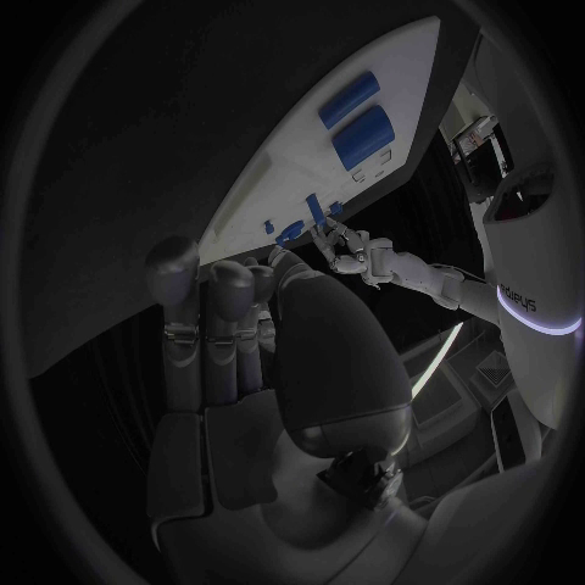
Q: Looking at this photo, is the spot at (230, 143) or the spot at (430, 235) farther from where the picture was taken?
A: The spot at (430, 235), by depth.
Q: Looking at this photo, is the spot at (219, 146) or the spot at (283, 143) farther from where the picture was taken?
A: The spot at (283, 143), by depth.
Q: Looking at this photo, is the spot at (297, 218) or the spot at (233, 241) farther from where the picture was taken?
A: The spot at (297, 218), by depth.
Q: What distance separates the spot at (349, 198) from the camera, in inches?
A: Somewhere near 15.2 inches.
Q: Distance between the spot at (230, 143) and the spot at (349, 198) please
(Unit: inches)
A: Straight line: 14.4 inches.
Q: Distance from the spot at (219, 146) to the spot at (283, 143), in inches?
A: Roughly 2.1 inches in a straight line.
